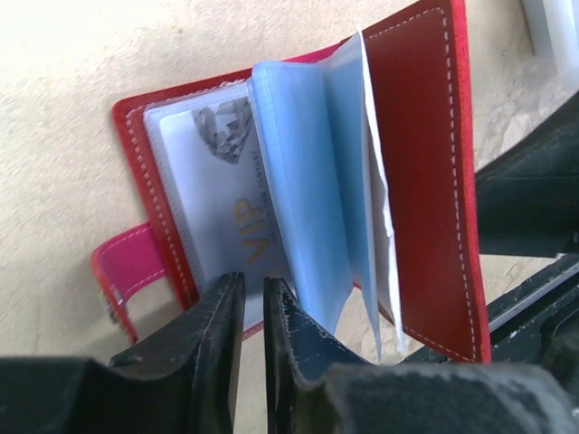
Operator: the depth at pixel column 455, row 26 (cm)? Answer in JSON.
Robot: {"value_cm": 9.0}
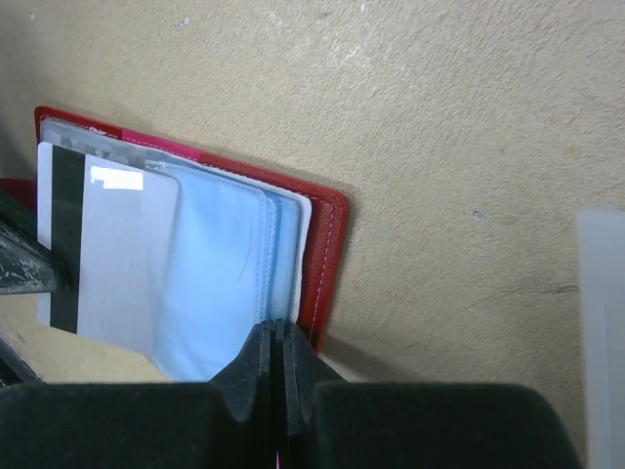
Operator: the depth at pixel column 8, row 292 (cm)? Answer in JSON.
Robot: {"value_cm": 16.3}
